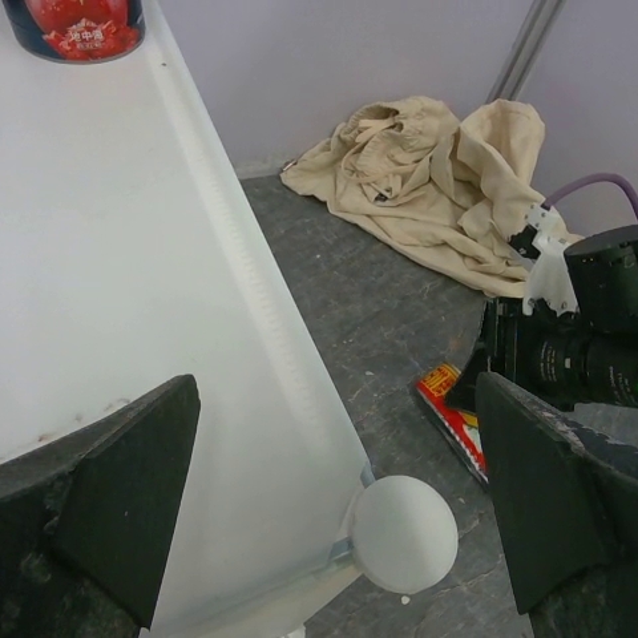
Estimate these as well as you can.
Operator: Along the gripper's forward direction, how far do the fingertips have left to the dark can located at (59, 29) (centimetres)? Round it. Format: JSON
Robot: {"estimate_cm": 21}
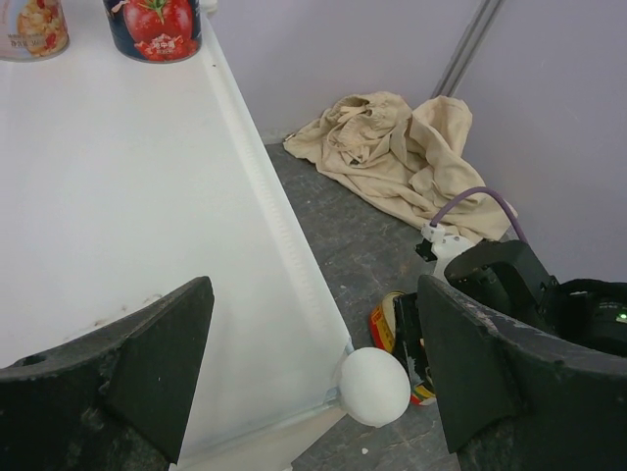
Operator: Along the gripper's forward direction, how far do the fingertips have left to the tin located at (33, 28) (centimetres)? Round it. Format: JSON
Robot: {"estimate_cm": 20}
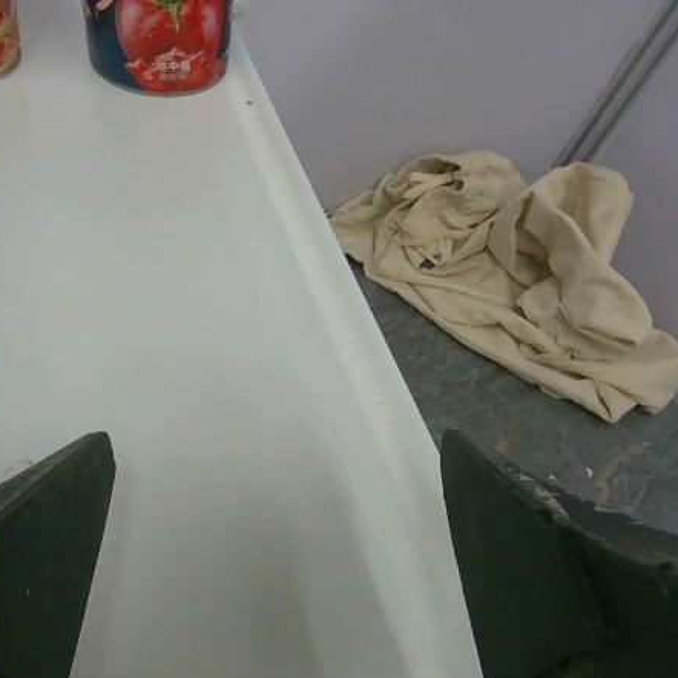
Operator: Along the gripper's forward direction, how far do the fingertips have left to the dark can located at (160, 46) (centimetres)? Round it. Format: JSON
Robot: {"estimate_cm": 21}
